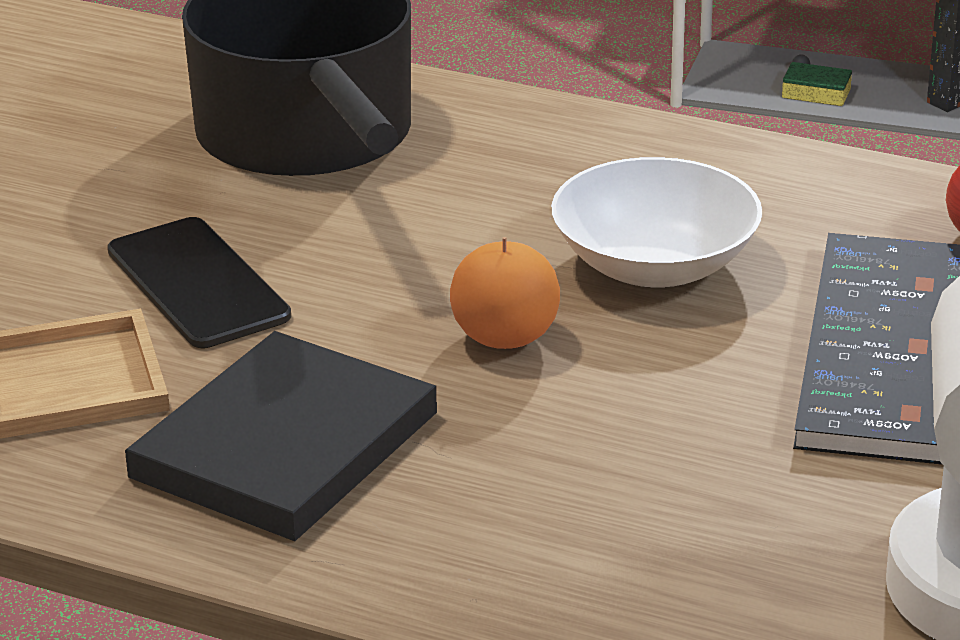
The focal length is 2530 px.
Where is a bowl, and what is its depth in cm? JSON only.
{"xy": [656, 219], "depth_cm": 178.7}
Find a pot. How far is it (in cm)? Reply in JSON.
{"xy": [299, 94], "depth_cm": 182.7}
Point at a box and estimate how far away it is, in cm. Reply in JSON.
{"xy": [282, 434], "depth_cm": 154.7}
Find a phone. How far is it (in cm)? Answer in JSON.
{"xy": [199, 282], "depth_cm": 172.4}
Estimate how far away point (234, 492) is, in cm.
150.1
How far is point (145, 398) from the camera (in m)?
1.600
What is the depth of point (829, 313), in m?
1.669
